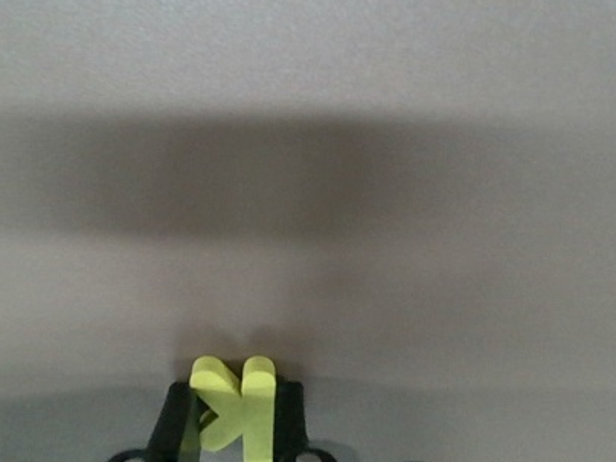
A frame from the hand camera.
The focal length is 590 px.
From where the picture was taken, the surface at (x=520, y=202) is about 150 mm away.
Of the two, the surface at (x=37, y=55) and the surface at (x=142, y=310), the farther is the surface at (x=142, y=310).
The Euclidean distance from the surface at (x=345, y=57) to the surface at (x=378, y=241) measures 46 mm.
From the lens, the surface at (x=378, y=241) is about 150 mm away.
